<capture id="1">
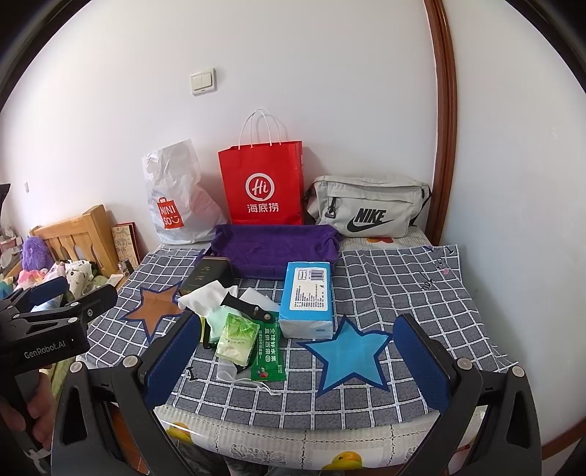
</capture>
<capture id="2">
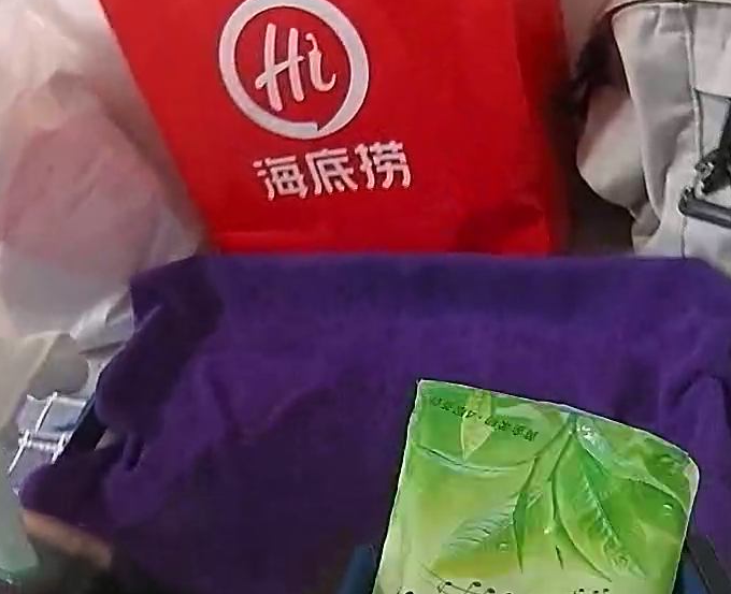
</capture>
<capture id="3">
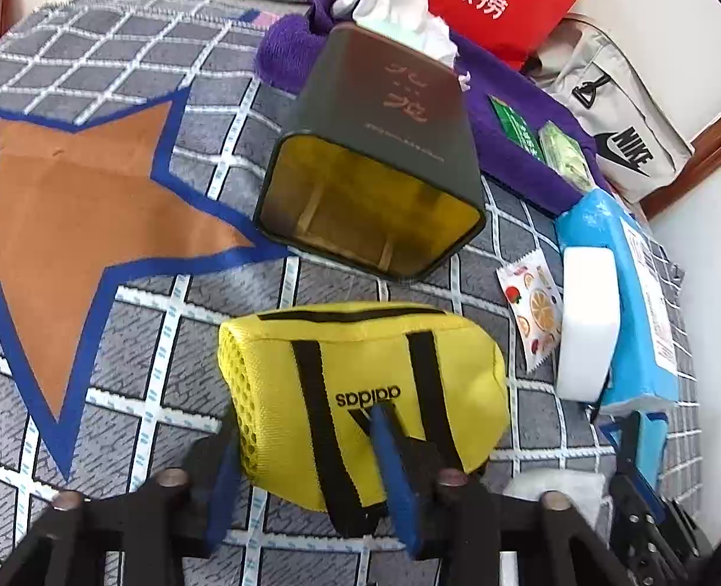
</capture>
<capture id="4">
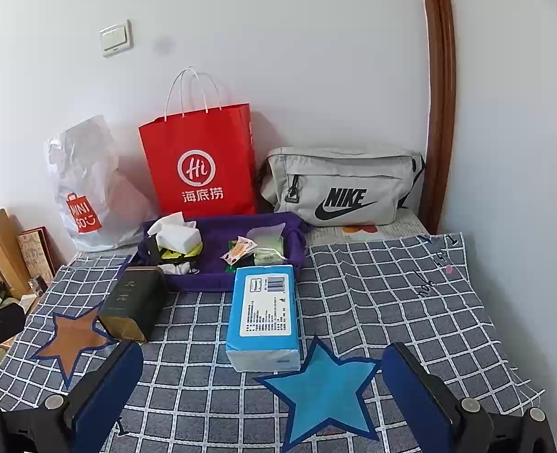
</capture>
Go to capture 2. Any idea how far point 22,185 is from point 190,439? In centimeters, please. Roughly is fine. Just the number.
19
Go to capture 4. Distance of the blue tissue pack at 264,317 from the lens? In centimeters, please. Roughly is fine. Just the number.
35
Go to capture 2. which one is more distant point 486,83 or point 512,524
point 486,83
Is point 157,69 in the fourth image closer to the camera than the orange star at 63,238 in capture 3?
No.
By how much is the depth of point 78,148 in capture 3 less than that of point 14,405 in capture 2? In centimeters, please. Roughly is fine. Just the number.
11
